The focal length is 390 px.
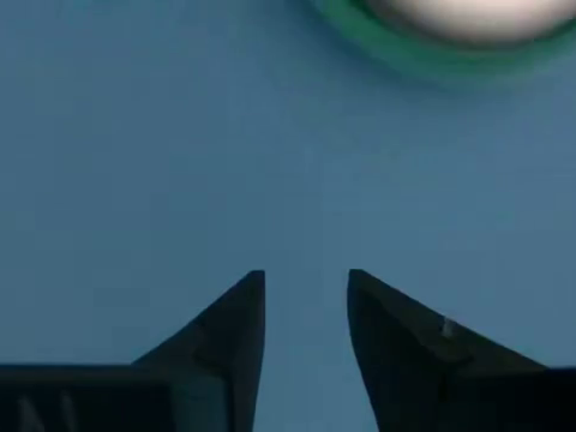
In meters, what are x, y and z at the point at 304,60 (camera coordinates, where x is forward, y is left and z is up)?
(0.247, -0.010, 0.098)

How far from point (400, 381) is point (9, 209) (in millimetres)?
232

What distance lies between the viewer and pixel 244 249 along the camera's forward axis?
243mm

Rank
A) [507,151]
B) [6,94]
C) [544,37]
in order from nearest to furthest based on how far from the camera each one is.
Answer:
[6,94], [544,37], [507,151]

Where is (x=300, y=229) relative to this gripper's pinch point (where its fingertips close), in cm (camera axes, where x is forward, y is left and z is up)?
(14.1, -0.4, 1.1)

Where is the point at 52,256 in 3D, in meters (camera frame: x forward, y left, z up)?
(0.220, 0.138, -0.024)

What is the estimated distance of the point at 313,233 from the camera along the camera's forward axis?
0.252 meters

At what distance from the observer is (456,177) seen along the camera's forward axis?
0.890 ft

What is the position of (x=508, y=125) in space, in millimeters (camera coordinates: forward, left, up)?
(277, -151, 62)

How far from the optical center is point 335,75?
0.251 m

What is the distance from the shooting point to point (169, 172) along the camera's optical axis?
0.763 feet

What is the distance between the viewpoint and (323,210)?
9.96 inches

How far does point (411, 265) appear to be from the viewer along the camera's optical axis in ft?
0.875

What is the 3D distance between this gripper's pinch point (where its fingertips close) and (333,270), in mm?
149

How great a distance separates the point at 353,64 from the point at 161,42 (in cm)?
12.0

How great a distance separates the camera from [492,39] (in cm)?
23.4

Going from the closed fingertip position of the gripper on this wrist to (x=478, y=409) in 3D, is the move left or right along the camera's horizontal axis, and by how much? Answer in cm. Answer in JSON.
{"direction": "right", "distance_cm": 2.1}

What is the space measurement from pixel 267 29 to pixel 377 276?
0.566 ft

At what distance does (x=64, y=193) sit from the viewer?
220mm

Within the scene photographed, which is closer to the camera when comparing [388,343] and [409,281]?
[388,343]

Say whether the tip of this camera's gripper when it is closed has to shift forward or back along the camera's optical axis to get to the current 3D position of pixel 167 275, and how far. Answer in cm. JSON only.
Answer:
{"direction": "forward", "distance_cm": 12.5}

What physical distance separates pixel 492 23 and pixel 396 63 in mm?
56

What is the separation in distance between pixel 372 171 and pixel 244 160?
0.276 feet

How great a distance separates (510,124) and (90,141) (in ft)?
0.903

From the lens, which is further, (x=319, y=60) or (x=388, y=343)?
(x=319, y=60)

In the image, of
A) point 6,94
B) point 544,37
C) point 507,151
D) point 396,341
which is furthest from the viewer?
point 507,151

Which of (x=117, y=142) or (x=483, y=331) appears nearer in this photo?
(x=117, y=142)
